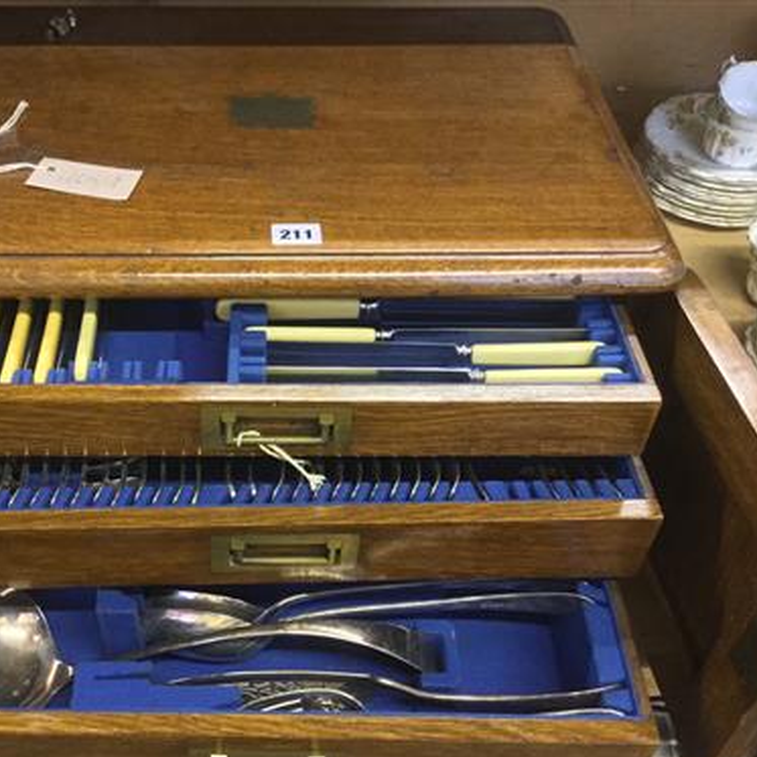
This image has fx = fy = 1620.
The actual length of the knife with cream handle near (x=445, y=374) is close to 225 mm.
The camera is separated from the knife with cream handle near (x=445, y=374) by 1057 mm.
